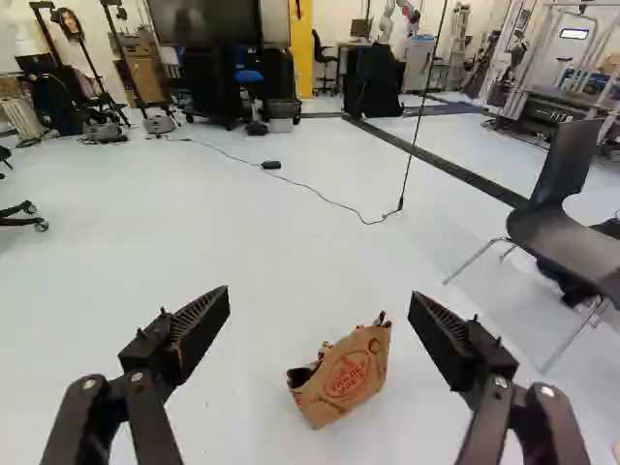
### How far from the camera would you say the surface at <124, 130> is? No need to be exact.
3.5 m

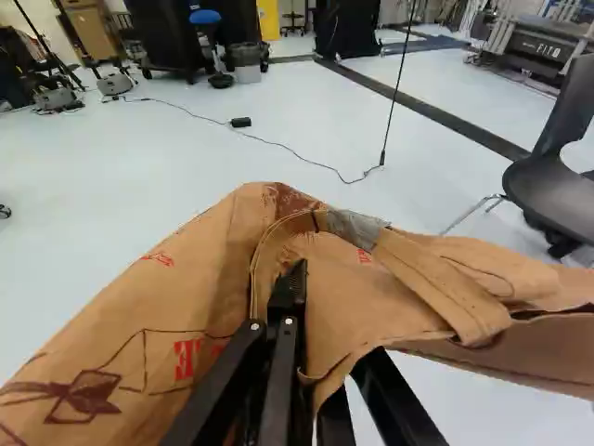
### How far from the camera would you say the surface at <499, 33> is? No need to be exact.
3.1 m

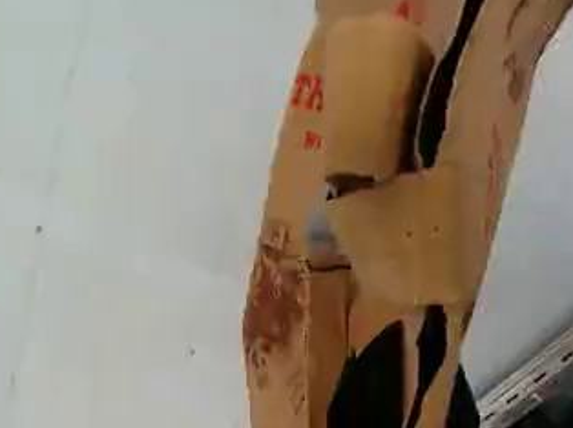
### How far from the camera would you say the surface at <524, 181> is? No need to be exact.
0.6 m

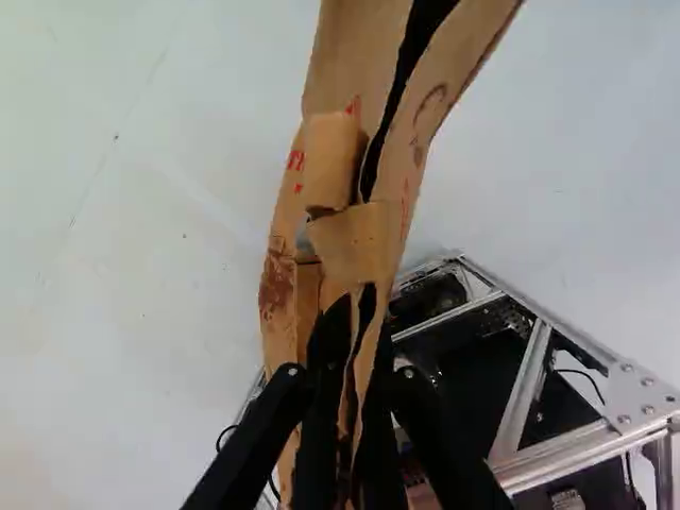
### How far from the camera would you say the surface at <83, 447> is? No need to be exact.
1.0 m

